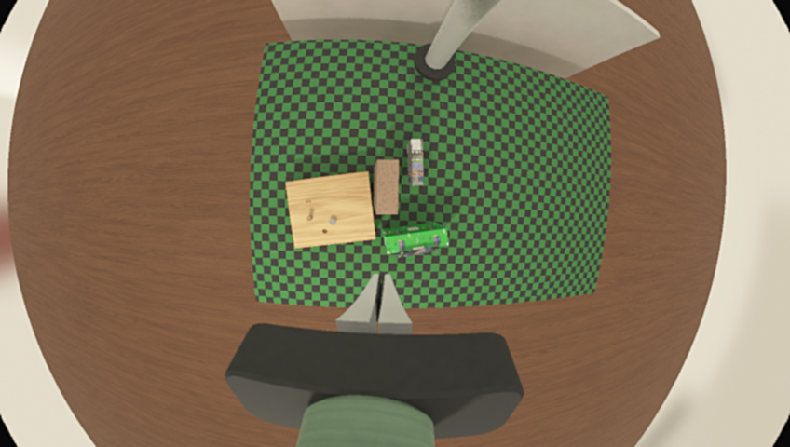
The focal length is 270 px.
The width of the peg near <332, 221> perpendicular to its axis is 13 mm.
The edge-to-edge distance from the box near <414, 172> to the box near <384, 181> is 39 mm.
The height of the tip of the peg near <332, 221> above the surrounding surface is 7 mm.
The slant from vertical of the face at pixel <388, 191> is 90°.
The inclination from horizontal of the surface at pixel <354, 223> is 0°.
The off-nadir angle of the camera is 10°.
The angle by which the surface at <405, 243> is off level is 0°.
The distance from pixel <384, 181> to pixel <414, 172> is 143 mm.
